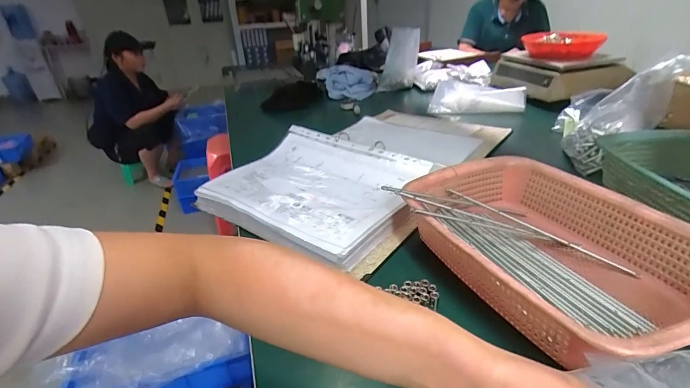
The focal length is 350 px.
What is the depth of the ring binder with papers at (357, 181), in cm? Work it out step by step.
Edge pixels: (197, 204), (510, 130)
Real size ≈ 52.5 cm
Size in the image = √((510 - 197)² + (204 - 130)²) = 322 px
Depth = focal length × real size / size in the image = 350 × 52.5 / 322 = 57.1 cm
